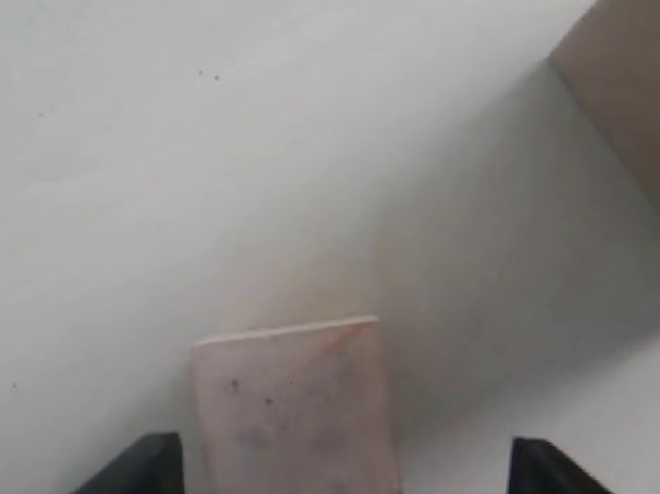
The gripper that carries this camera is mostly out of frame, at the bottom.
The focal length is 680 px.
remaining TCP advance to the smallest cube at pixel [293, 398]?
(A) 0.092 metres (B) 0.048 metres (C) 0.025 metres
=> (C)
